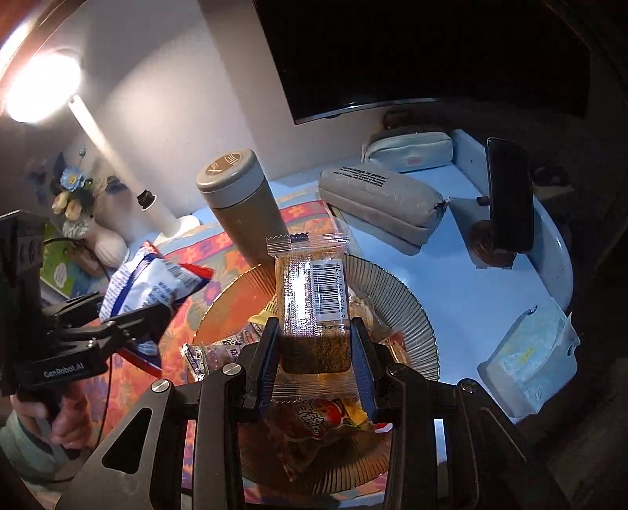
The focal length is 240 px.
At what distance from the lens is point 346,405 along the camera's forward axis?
187 millimetres

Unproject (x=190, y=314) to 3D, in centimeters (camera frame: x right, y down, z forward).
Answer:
(-20.7, 8.9, 37.0)

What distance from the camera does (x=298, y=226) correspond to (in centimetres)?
41.0

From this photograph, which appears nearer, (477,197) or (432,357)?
(432,357)

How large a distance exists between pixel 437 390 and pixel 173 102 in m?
0.539

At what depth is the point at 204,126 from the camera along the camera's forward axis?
394 millimetres

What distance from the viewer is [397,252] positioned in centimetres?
35.3

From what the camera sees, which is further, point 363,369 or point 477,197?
point 477,197

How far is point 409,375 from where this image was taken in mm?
72

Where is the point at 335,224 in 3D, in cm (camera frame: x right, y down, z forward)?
(4.0, -6.1, 39.6)

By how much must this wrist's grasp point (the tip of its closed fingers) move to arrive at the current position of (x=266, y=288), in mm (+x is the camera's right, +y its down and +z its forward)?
(-60, -2, 180)

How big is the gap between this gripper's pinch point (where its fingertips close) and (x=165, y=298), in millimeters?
111

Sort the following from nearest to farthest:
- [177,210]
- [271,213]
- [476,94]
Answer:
[271,213] → [476,94] → [177,210]

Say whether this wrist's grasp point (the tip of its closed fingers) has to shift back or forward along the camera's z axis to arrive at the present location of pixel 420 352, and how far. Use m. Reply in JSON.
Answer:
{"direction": "forward", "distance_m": 0.076}

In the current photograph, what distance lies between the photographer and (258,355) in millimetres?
87

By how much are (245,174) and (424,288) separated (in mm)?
268

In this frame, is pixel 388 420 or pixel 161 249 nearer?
pixel 388 420

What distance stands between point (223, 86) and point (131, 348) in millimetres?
441

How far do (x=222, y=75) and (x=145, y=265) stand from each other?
1.240 feet

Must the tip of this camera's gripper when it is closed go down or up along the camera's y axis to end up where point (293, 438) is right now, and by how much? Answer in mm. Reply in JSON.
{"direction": "down", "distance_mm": 124}

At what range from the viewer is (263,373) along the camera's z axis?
0.079m

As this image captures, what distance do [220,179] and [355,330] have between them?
0.576 ft

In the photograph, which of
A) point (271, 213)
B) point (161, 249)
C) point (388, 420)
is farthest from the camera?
point (161, 249)

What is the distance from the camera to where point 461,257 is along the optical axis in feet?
1.039

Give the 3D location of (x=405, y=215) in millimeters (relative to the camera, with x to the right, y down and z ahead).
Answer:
(125, -61, 302)

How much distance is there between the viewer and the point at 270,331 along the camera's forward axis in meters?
0.107

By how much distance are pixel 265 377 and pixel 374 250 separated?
314 millimetres
